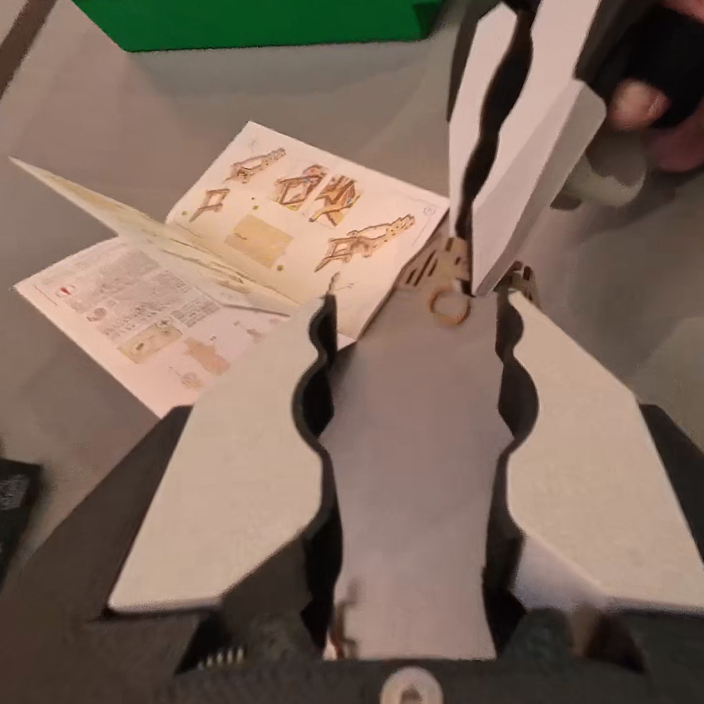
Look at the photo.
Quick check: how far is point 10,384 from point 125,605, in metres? 0.319 meters.
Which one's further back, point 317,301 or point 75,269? Point 75,269.
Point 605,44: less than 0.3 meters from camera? Yes.
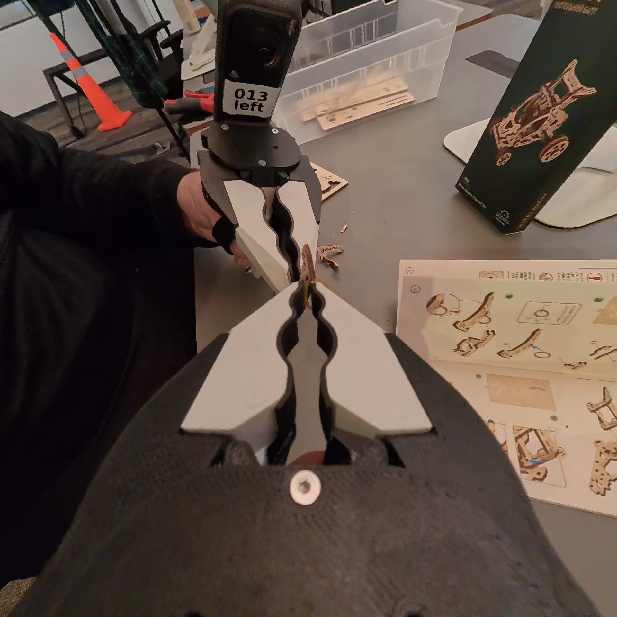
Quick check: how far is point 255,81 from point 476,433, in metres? 0.229 meters.
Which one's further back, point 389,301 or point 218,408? Point 389,301.
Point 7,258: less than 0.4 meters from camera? Yes.
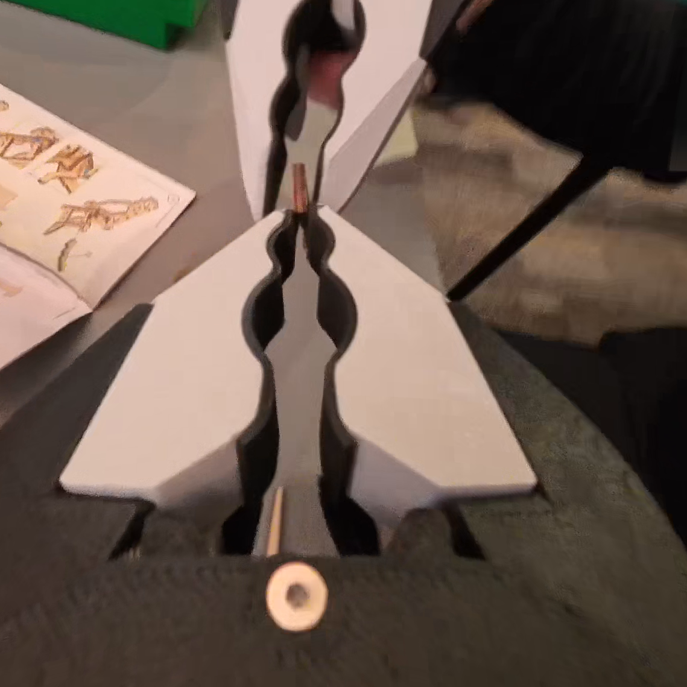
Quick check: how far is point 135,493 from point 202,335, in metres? 0.030 meters.
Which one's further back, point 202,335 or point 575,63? Point 575,63.
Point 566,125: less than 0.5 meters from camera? Yes.
